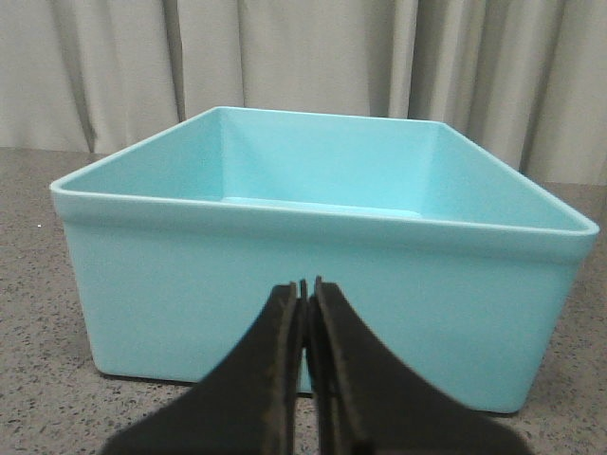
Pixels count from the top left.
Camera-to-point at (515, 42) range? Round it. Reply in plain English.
Roughly 0.63 metres from the viewpoint.
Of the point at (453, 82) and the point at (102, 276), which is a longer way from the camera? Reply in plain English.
The point at (453, 82) is farther.
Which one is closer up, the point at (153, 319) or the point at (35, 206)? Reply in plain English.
The point at (153, 319) is in front.
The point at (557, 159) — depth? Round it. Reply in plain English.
Maybe 0.69 metres.
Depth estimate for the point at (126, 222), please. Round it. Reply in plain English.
It's about 0.20 metres away.
